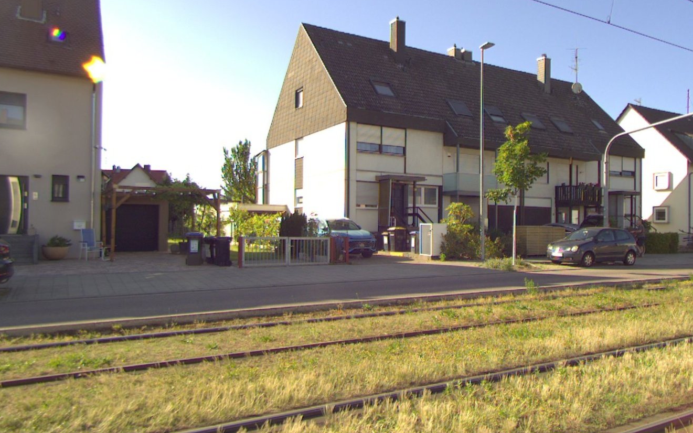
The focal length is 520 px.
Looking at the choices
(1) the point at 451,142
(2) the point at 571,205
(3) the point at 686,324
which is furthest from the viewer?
(2) the point at 571,205

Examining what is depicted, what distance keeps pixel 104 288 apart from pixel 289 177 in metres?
19.8

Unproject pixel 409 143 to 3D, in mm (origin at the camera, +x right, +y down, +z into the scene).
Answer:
(3357, -3694, 27134)

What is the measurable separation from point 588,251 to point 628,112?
1182 inches

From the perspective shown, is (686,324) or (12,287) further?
(12,287)

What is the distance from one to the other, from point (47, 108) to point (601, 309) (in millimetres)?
19157

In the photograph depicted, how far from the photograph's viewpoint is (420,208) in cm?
2756

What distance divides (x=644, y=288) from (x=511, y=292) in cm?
302

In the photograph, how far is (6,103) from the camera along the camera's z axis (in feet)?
61.8

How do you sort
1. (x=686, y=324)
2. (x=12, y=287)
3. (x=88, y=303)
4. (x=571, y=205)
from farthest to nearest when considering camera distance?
(x=571, y=205) → (x=12, y=287) → (x=88, y=303) → (x=686, y=324)

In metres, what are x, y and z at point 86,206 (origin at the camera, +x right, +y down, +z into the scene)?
(-9.67, -0.36, 19.64)

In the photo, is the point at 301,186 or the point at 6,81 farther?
the point at 301,186

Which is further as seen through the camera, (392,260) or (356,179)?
(356,179)

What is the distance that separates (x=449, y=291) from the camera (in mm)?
10204

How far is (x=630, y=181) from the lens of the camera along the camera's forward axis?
36.3 m

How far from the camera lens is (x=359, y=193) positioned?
25.7 metres

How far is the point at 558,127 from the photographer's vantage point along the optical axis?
32971mm

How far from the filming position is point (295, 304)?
866 centimetres

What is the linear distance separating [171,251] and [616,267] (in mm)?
16629

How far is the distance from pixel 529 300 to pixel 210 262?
10759mm

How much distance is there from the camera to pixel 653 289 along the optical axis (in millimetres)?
10859

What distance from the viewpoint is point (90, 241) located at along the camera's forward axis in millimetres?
19045

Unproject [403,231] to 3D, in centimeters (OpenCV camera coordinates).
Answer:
(271, 72, 2436)
